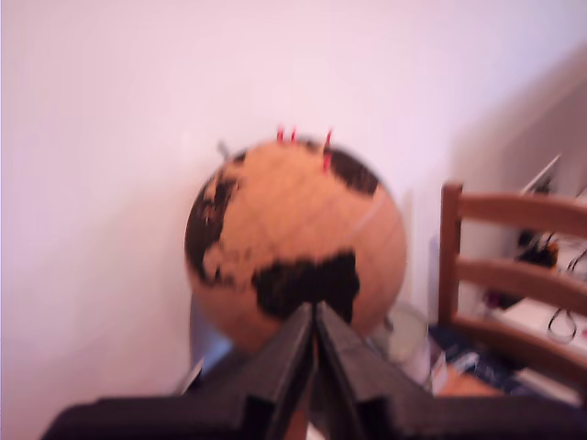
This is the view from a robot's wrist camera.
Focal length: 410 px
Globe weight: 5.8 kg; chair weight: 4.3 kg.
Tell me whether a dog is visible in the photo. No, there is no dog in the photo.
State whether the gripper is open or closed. The gripper looks closed, with its finger tips together.
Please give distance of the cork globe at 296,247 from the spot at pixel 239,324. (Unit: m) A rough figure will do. 0.09
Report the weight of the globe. The globe weighs 5.8 kg.
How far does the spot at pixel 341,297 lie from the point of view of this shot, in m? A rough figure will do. 0.37
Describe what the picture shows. A brown globe with black landmasses and a few red pins stands against a pale wall, with a wooden ladder-back chair on the right and dark gripper fingers in the foreground.
